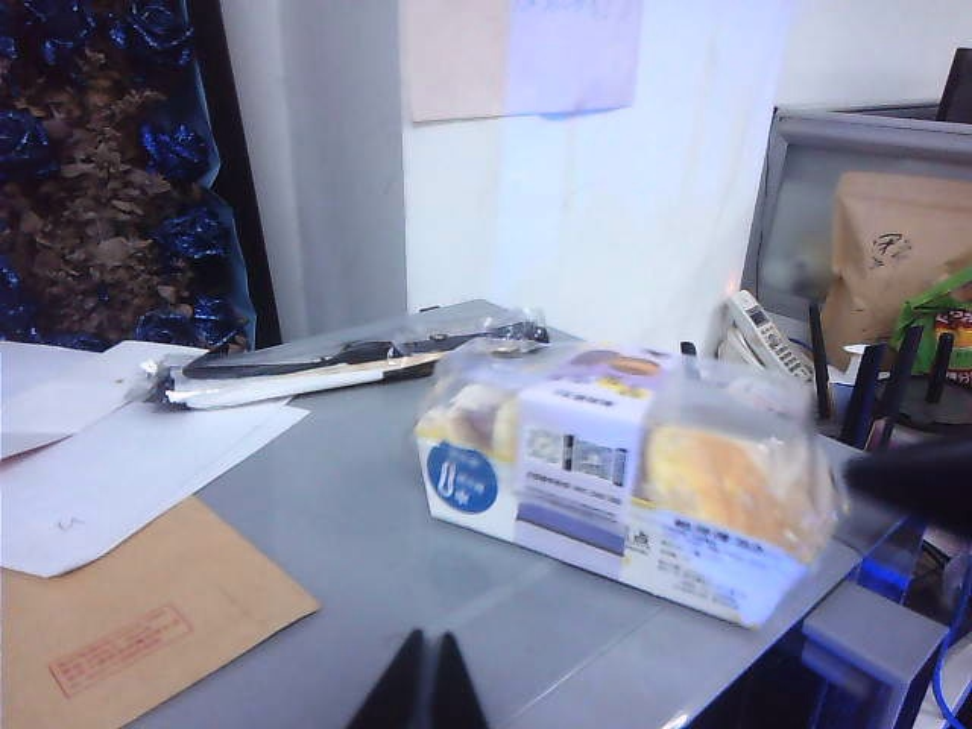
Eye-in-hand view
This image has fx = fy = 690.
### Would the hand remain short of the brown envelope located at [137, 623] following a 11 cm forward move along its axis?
No

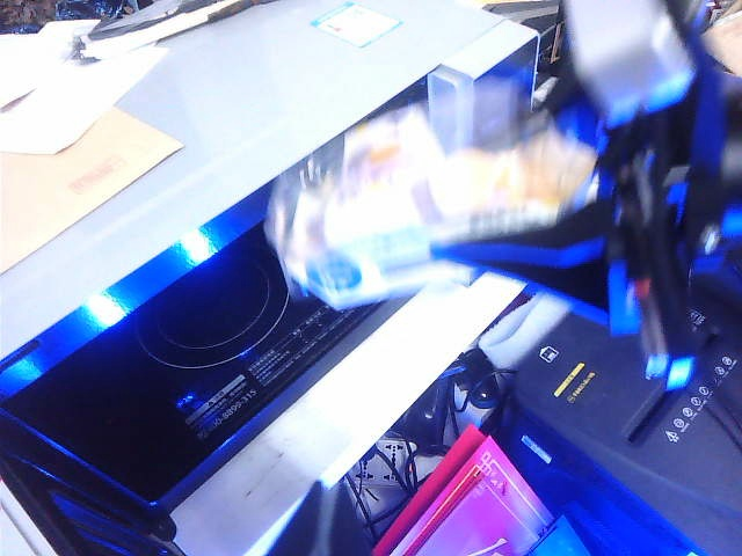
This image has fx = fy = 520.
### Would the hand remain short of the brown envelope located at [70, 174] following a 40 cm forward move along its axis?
No

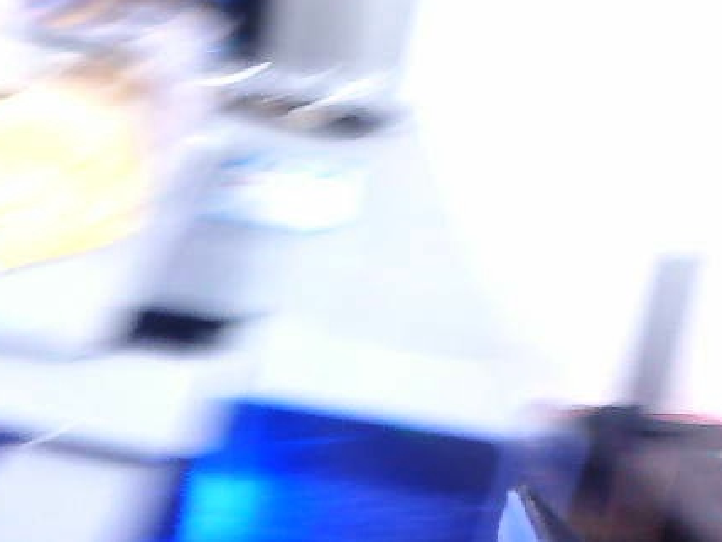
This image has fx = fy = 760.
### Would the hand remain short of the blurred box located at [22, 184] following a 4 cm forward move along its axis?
Yes

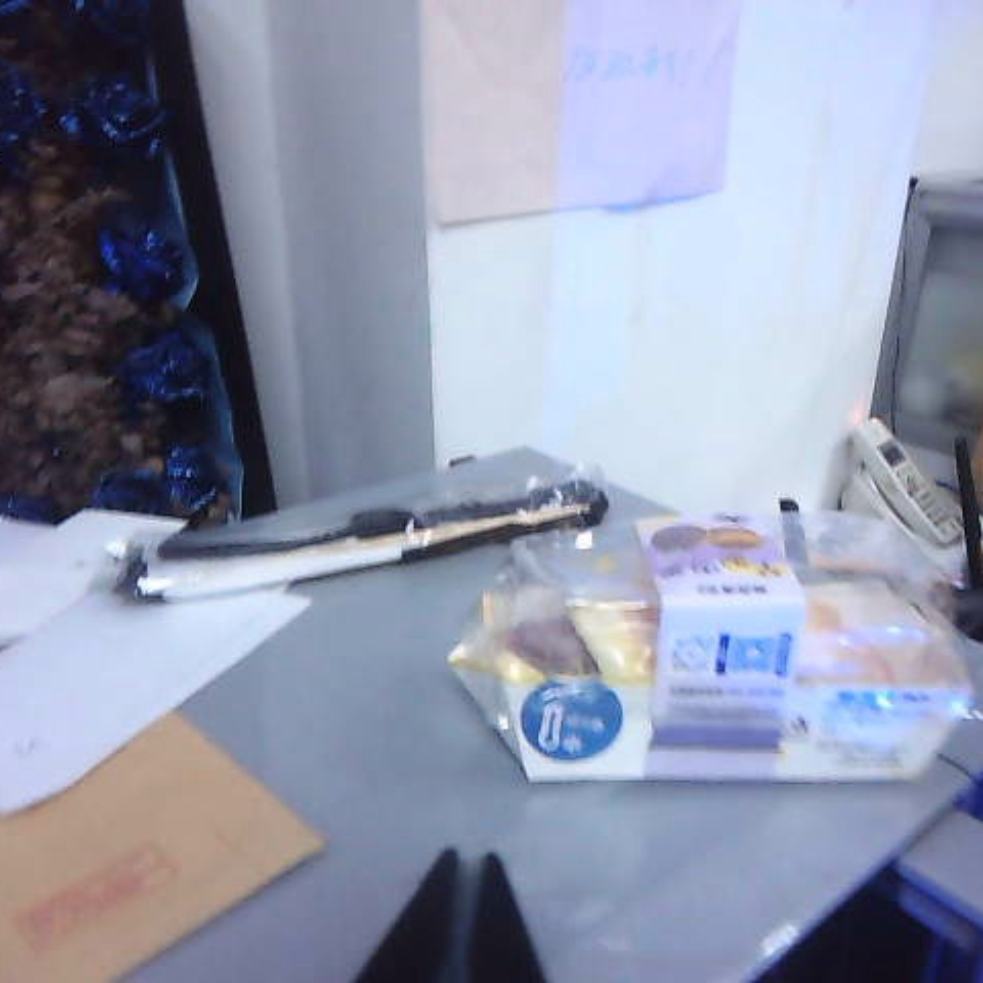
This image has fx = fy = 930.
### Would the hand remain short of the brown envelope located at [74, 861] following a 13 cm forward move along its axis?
No

